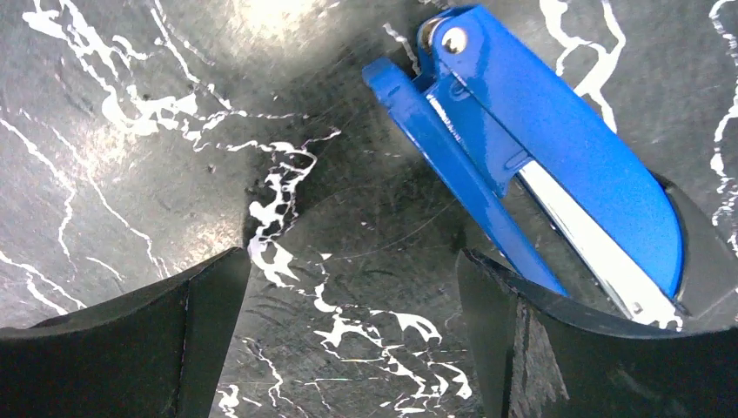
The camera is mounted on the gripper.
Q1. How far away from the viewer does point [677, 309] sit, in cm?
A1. 13.0 cm

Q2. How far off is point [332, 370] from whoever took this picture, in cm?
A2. 19.5 cm

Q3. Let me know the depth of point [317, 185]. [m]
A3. 0.139 m

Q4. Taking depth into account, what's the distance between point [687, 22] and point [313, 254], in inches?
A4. 5.7 in

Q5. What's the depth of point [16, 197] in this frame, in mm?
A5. 140 mm

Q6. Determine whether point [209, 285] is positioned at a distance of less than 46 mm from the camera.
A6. no

